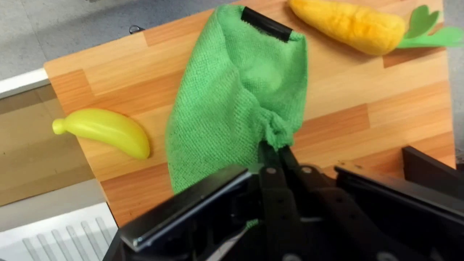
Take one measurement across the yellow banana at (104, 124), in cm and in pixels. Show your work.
True span ≈ 3.2 cm
Edges: (100, 141), (109, 111)
Span in pixels = √((109 − 100)² + (141 − 111)²) = 31 px
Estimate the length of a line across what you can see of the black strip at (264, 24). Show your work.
True span ≈ 4.8 cm
Edges: (241, 13), (290, 37)
Span in pixels = √((290 − 241)² + (37 − 13)²) = 55 px
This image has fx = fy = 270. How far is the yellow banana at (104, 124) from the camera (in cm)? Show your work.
Depth = focal length × true span ÷ span in pixels = 270 × 3.2 ÷ 31 = 27.9 cm
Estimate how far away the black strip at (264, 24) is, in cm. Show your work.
Depth = focal length × true span ÷ span in pixels = 270 × 4.8 ÷ 55 = 23.6 cm
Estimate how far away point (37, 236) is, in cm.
32.4
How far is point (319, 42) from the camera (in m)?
0.267
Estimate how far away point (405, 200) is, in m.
0.102
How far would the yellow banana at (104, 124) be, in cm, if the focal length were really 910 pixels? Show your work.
Depth = focal length × true span ÷ span in pixels = 910 × 3.2 ÷ 31 = 93.9 cm
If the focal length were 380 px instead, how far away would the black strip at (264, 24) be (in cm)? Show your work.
Depth = focal length × true span ÷ span in pixels = 380 × 4.8 ÷ 55 = 33.2 cm
